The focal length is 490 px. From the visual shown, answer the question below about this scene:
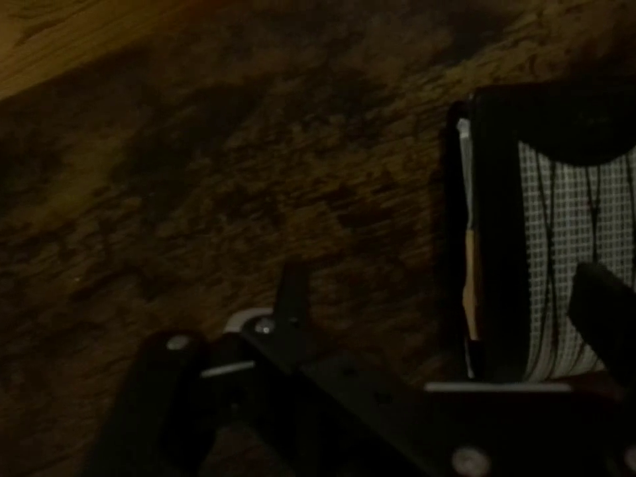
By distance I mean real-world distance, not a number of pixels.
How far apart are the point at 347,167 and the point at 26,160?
0.381 ft

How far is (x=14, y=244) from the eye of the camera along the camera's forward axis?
0.19 m

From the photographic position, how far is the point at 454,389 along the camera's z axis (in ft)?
0.31

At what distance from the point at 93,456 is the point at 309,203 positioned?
0.12 metres

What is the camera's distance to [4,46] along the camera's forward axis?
177 mm

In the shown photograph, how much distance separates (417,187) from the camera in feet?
0.63

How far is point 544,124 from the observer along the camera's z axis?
6.31 inches

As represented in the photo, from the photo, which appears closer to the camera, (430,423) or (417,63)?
(430,423)

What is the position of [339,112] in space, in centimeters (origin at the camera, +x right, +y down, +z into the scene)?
(0.8, -4.8, 18.5)

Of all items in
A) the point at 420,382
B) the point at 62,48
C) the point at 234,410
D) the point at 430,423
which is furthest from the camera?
the point at 420,382

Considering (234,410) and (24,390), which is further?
(24,390)

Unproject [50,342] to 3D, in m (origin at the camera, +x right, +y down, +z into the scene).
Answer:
(-0.102, 0.040, 0.195)

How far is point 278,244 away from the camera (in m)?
0.19

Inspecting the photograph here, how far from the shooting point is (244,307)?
0.20 m

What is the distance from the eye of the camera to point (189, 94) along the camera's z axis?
0.596 ft

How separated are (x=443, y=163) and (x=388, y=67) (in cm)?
4.2

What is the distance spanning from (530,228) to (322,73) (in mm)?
94

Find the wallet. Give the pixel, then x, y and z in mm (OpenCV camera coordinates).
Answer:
(593,218), at (98, -7, 167)
